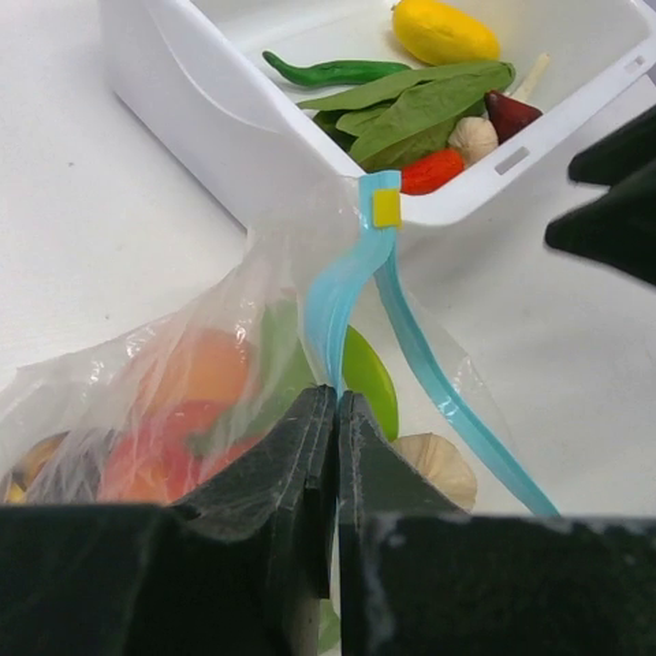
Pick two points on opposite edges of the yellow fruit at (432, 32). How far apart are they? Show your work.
True size ≈ 10.2 cm
Edge pixels: (394, 32), (494, 32)
Size in the image = 494 - 394 = 100 px
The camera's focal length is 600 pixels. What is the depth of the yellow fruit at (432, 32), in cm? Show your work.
Distance from the camera = focal length * true size / size in the image = 600 * 10.2 / 100 = 61.2 cm
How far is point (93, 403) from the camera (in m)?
0.336
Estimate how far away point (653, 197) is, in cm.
21.7
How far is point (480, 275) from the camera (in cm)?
51.2
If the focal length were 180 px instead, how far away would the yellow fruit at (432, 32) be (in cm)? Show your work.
Distance from the camera = focal length * true size / size in the image = 180 * 10.2 / 100 = 18.4 cm
